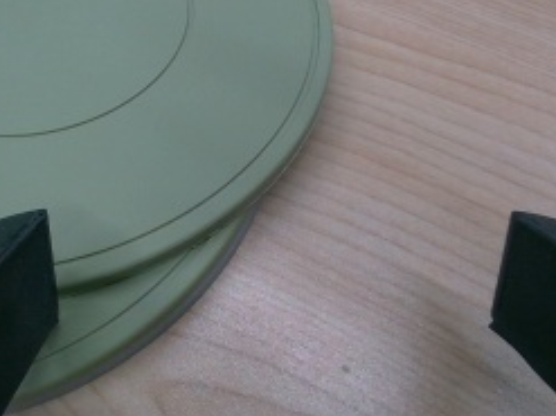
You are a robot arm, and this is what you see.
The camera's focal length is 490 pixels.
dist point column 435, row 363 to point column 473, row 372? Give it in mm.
8 millimetres

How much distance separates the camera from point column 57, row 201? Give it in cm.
9.2 centimetres

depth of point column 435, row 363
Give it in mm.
110 millimetres

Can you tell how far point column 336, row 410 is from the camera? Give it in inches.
4.1 inches

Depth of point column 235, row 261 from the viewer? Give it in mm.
117 millimetres

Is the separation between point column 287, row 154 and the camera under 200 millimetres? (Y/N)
Y

